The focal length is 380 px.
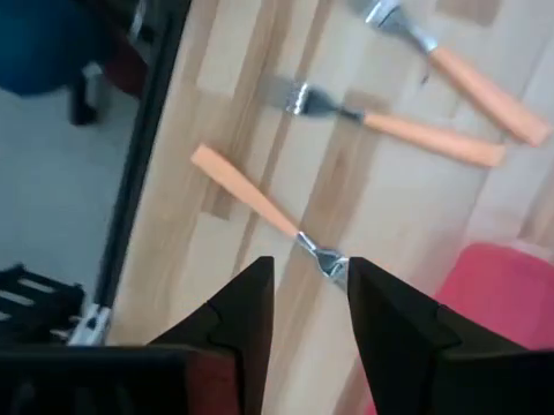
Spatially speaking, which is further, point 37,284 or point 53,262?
point 53,262

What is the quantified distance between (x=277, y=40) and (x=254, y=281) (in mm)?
259

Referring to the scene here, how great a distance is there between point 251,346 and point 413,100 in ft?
0.89

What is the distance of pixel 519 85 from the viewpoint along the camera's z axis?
11.39 inches

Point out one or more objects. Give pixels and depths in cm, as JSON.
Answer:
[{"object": "orange fork", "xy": [263, 211], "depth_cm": 31.7}]

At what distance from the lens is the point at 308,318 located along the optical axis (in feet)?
1.11

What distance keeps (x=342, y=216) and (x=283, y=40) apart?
15.0cm

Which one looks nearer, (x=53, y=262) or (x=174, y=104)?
(x=174, y=104)

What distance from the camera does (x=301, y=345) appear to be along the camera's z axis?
0.34m

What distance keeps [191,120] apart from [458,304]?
278 millimetres

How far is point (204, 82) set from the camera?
0.31 m

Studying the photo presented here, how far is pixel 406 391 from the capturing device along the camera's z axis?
73 millimetres

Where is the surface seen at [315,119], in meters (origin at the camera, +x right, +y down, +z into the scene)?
(0.031, -0.072, 0.307)

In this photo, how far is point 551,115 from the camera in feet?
0.96

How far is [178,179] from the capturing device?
0.33m

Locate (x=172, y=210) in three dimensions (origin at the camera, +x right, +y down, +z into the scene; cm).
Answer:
(-9.3, 0.3, 33.1)

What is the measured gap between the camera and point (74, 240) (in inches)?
45.46
